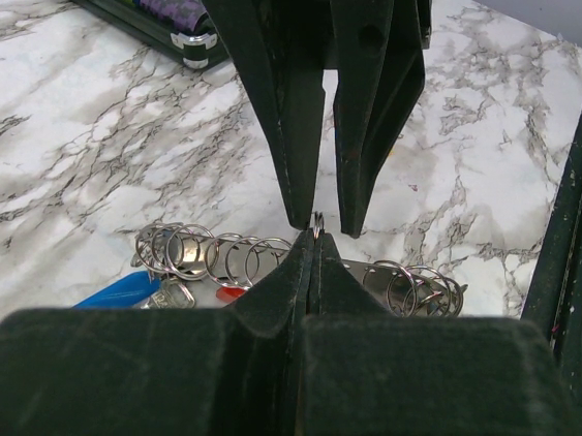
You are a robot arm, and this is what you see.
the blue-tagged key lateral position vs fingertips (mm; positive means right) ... -105
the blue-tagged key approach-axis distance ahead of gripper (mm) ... 23
